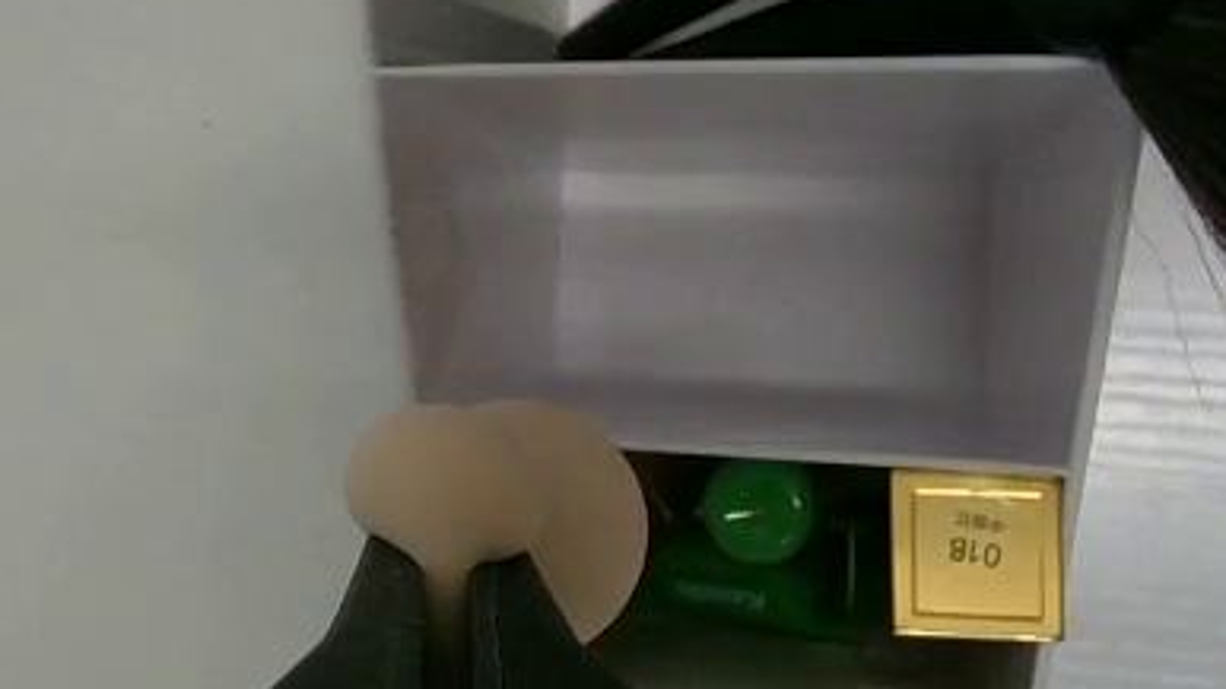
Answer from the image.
If the peach egg-shaped sponge had been mistakenly moved to exactly where the gold-ended lipstick is, which way would it need to go back in the image, right or left?
Answer: Left.
In a horizontally mirrored copy of this shot, the peach egg-shaped sponge sits on which side of the gold-ended lipstick, right or left?
Answer: Right.
If you counted objects on each side of the photo's vertical midline, which side's count, right or left, would include the white two-compartment box near x=427, y=236?
Answer: Left.
Which way should the camera pan to bring the white two-compartment box near x=427, y=236 to the centre of the view, left or right?
Answer: Left.
